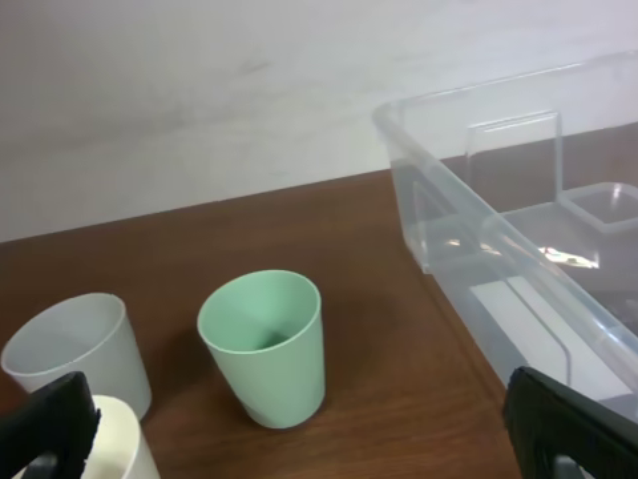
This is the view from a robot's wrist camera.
<question>my fingertips and the container at (561, 161): how far apart in millimeters? Number only.</question>
<answer>447</answer>
<question>my fingertips and the mint cup at (259, 313): how far apart in millimeters? Number only.</question>
<answer>216</answer>
